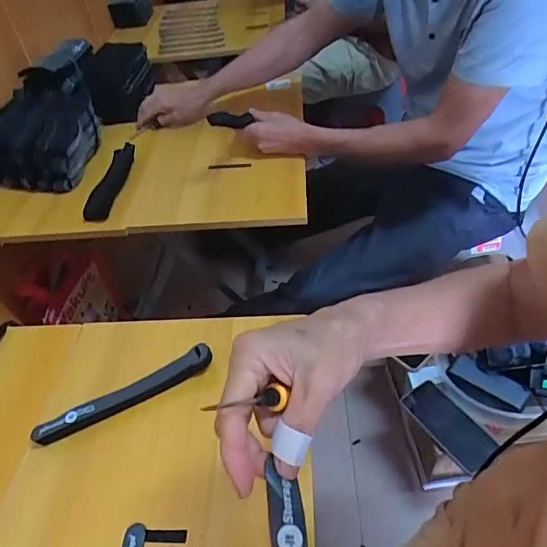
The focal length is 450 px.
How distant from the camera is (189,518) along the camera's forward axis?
1.337 ft

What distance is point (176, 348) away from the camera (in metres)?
0.559

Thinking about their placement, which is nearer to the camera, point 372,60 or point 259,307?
point 259,307

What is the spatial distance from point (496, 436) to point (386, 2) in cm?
84.1

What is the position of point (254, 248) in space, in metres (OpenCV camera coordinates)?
(-0.053, -0.069, 1.252)

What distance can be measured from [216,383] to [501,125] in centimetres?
65.6

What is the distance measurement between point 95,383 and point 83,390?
0.016 metres

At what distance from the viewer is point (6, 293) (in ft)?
2.899

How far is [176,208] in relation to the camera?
797 mm

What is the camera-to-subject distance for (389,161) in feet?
2.580

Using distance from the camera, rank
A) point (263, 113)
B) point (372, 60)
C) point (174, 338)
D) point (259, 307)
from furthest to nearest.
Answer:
1. point (372, 60)
2. point (259, 307)
3. point (263, 113)
4. point (174, 338)

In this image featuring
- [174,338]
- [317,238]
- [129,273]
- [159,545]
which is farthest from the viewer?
[317,238]

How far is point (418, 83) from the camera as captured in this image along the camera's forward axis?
33.09 inches

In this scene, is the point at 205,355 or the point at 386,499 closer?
the point at 205,355

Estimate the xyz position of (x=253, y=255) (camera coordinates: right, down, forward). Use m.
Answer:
(-0.057, -0.050, 1.268)

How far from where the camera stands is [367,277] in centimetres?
82.9

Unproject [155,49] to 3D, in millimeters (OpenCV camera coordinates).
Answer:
(-365, -690, 1376)

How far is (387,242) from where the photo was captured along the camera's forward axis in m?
0.868

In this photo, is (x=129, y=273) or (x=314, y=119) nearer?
(x=129, y=273)

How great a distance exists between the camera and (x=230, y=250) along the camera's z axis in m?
1.243

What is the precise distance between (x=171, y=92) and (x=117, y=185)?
34.5 cm

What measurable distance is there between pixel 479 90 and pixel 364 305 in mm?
534

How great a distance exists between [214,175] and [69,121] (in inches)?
10.78
